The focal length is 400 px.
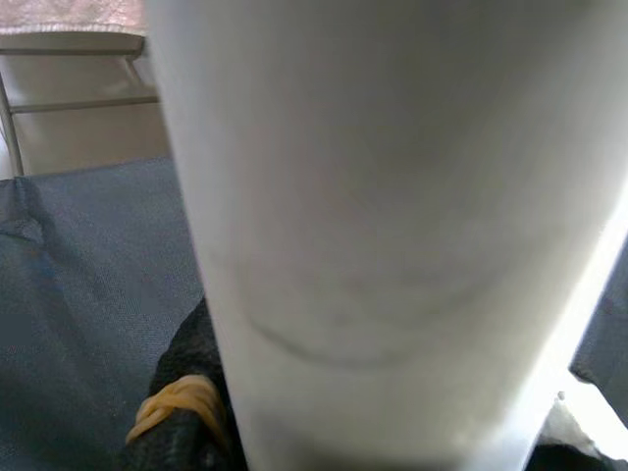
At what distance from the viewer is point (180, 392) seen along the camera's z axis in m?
0.06

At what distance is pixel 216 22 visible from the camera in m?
0.04

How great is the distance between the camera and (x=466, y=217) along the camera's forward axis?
43 millimetres

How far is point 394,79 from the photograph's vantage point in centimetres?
3.8

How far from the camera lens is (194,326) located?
6.7cm

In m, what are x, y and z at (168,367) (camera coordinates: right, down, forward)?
(-0.022, 0.021, 0.061)

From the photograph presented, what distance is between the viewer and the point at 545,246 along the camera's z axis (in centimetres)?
4.6

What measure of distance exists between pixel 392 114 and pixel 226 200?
0.02 metres

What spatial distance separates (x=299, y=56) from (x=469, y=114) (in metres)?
0.02

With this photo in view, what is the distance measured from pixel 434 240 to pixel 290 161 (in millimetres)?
18

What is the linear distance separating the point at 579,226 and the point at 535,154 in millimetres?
12

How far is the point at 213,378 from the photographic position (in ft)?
0.20

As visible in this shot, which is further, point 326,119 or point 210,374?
point 210,374

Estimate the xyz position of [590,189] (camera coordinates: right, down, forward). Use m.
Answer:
(0.031, -0.005, 0.044)

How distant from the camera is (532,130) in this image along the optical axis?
0.130ft

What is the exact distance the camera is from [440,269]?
1.82 inches

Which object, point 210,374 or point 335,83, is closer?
point 335,83

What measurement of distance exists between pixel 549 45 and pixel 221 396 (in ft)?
0.20

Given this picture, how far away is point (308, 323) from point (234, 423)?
2.3 centimetres

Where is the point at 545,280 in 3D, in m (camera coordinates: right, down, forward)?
(0.029, 0.006, 0.049)
